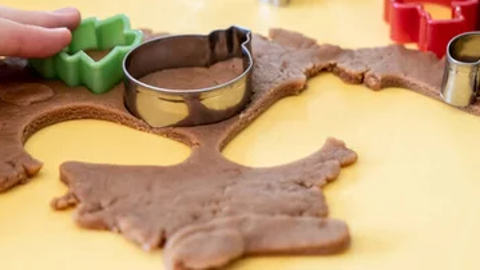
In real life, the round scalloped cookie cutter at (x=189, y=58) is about 2.2 inches long.
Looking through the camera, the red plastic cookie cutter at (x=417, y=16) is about 27.2 inches away.
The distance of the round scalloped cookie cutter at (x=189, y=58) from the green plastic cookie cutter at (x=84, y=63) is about 2.0 inches.
